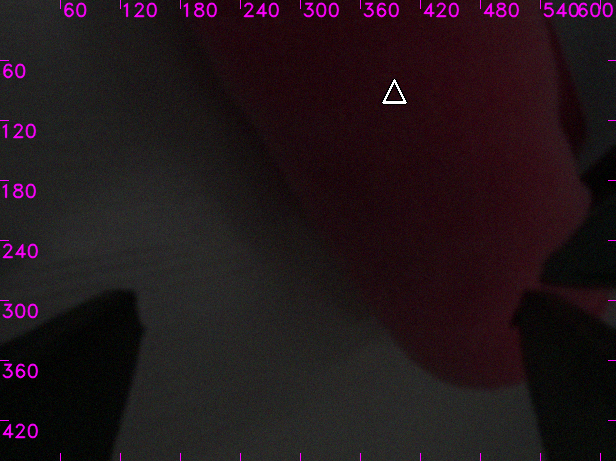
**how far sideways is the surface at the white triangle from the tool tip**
15 mm to the right.

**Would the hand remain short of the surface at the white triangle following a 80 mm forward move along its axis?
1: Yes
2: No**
2: No

